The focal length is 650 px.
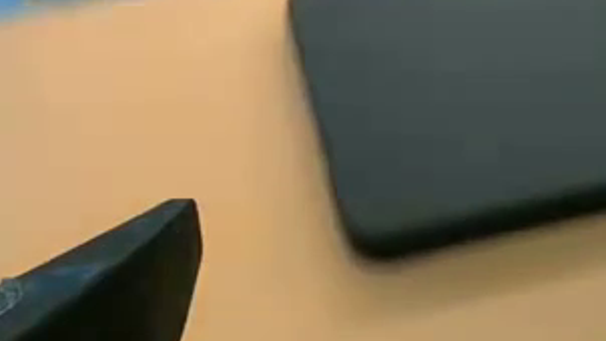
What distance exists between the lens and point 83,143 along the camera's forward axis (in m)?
0.62

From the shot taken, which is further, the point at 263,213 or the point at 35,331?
the point at 263,213

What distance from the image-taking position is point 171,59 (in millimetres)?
693

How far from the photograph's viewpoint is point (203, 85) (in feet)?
2.15

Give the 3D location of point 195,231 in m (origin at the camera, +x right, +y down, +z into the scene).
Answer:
(-0.017, 0.010, 0.111)

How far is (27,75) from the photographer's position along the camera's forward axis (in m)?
0.71

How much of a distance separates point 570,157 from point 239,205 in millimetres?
267

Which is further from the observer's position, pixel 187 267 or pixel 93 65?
pixel 93 65

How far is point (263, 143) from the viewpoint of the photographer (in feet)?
1.93

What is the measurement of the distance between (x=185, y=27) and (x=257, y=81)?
0.14 m

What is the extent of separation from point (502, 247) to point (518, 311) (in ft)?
0.18

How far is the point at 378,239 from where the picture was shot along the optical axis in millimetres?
478

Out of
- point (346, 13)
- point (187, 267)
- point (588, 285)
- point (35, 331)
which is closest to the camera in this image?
point (35, 331)

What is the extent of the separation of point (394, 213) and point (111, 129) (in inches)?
11.62

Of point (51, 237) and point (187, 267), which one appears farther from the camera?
point (51, 237)

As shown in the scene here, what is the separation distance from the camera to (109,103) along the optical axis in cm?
65.7

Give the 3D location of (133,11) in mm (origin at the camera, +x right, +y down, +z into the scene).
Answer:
(-196, -187, 771)

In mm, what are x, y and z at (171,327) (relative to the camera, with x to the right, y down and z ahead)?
(-19, 23, 99)

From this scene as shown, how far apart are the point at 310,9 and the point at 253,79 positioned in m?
0.10

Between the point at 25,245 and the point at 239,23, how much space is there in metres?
0.32

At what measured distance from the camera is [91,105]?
65.8 centimetres

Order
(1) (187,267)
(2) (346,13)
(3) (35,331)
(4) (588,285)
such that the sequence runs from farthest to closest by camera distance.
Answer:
(2) (346,13), (4) (588,285), (1) (187,267), (3) (35,331)

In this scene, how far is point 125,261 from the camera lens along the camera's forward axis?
0.279 feet
